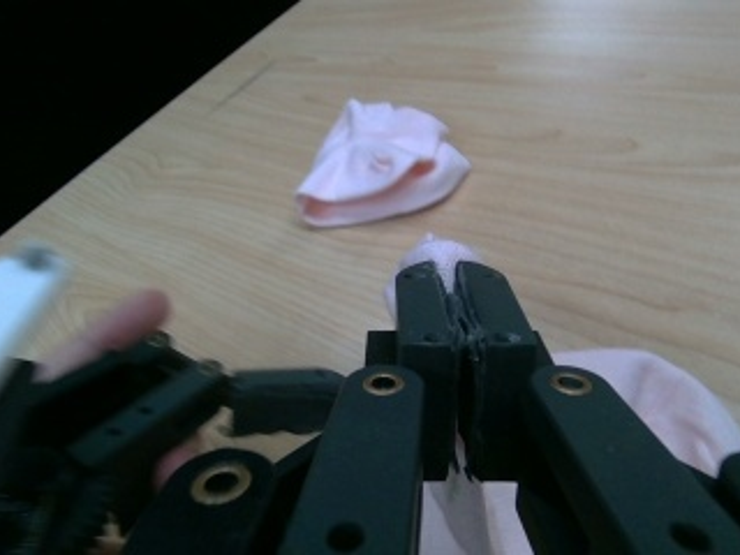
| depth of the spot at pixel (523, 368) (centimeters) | 7.4 |
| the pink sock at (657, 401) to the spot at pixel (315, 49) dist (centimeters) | 41.8 |
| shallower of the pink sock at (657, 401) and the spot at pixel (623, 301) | pink sock at (657, 401) |
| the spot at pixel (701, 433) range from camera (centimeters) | 15.3 |
